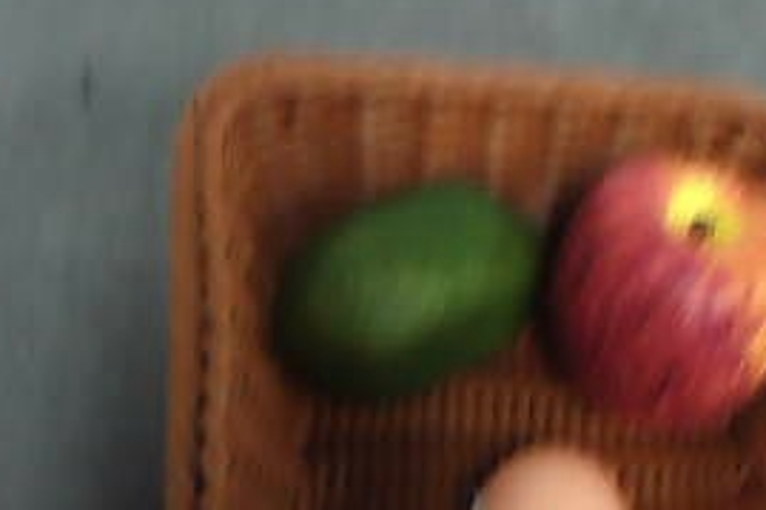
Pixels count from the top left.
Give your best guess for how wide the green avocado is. 50 mm
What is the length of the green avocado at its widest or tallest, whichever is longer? 77 mm
